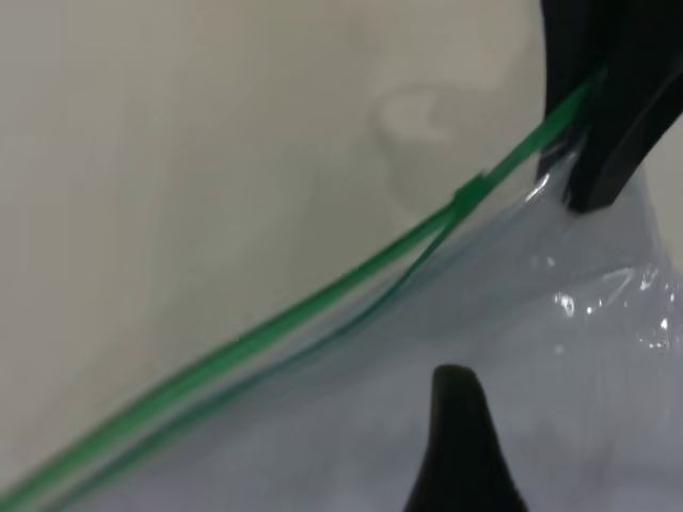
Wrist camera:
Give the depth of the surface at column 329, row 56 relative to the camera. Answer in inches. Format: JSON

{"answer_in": 15.6}

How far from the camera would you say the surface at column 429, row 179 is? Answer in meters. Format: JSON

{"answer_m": 0.365}

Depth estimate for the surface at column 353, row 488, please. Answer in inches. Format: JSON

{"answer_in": 12.4}

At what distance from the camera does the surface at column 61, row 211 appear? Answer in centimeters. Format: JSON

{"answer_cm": 38.7}

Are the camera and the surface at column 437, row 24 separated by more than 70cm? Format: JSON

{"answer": false}

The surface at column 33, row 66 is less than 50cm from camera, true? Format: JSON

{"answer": true}

